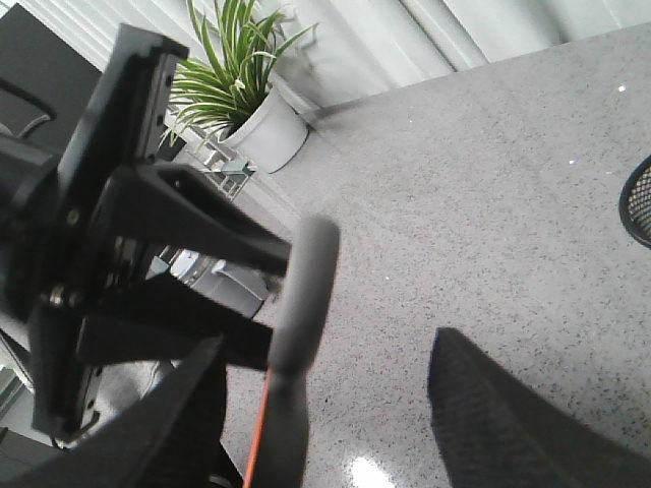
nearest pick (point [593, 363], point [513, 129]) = point [593, 363]
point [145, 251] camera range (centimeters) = 20.8
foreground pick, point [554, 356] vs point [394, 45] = point [554, 356]
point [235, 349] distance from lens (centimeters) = 20.3
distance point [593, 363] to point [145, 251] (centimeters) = 30.2
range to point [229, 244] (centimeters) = 18.2
